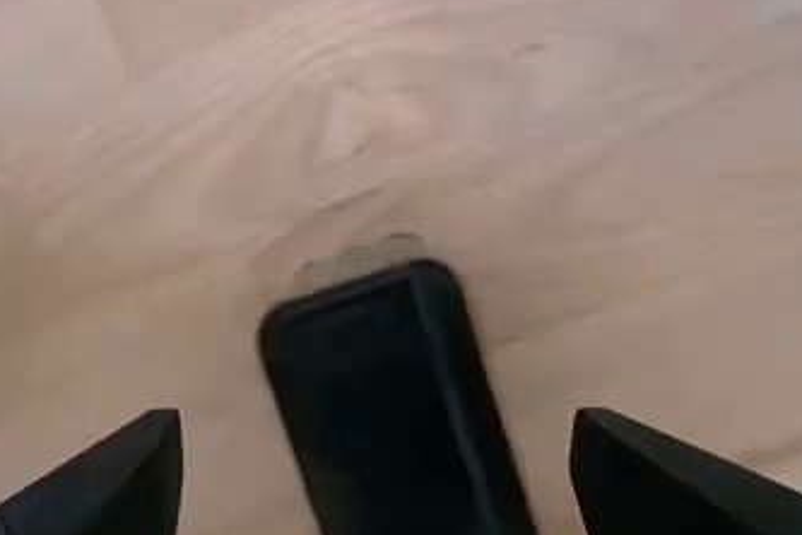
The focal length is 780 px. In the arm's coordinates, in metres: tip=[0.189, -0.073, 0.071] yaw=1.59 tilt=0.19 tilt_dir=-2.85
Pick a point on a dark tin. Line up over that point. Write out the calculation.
Dark tin: at (396, 456)
Where the gripper would land: (371, 439)
Error right in the picture ≈ 0.004 m
Error up in the picture ≈ -0.002 m
Picture right, in the arm's axes = (cos(yaw), sin(yaw)) = (cos(1.59), sin(1.59)) = (-0.019, 1.000)
Picture up, in the arm's axes = (-sin(yaw), cos(yaw)) = (-1.000, -0.019)
Move = error right * picture right + error up * picture up = 0.004 * (-0.019, 1.000) + (-0.002) * (-1.000, -0.019) = (0.002, 0.004) m
Target = tip + move = (0.189, -0.073) + (0.002, 0.004) = (0.191, -0.069) m
Length of the move = sqrt(0.002^2 + 0.004^2) = 0.004 m
Lined up before moving (within 0.02 m)? 0.004 < 0.02, so yes
